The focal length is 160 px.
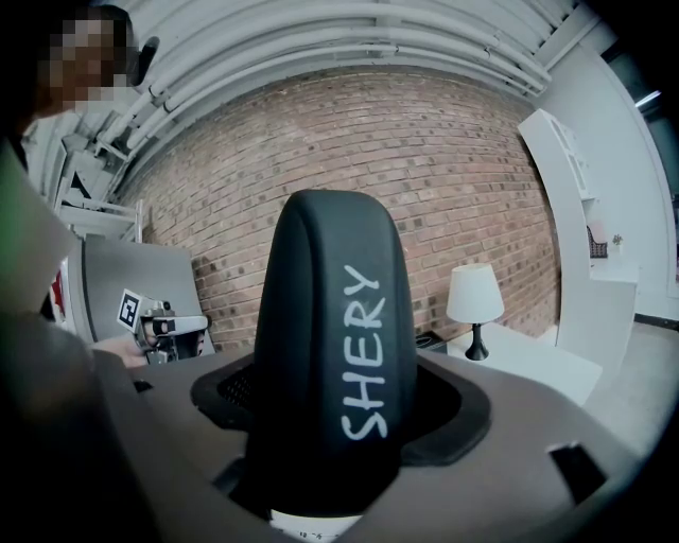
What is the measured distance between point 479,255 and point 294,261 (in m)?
0.937

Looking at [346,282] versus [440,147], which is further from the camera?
[440,147]

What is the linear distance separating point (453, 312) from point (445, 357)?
1.870ft

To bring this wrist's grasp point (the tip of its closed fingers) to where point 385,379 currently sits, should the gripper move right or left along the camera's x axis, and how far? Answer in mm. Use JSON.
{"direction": "right", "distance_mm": 24}

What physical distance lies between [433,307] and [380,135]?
88.3cm

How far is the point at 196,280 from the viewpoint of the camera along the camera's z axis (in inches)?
27.28

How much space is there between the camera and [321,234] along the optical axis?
69 mm

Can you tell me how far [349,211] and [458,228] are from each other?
0.834 metres

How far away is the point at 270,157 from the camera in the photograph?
671 millimetres

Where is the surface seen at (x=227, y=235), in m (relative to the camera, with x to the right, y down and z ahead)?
(-0.552, -0.163, 0.684)

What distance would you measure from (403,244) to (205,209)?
3.374ft

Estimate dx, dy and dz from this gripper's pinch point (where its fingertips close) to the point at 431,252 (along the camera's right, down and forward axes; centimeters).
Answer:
(42.1, -12.6, 55.9)

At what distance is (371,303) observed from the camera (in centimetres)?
6.1

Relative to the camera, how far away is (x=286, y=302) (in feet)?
0.205

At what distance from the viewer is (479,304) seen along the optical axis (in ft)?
1.400

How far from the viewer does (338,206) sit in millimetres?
77

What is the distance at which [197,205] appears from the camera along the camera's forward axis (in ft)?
2.246

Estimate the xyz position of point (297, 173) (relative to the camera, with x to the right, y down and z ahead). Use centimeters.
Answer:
(-19.8, -44.8, 67.0)

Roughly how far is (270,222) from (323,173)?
330mm

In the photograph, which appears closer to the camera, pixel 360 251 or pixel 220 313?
pixel 360 251

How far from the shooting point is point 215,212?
683mm

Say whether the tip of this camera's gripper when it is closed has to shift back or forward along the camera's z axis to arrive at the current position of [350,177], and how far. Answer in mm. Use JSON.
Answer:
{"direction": "forward", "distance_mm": 559}

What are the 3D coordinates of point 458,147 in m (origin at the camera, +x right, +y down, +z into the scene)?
(0.669, -0.683, 0.645)

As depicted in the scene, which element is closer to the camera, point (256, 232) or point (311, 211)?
point (311, 211)

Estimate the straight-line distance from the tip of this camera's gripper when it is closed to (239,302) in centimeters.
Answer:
76.2
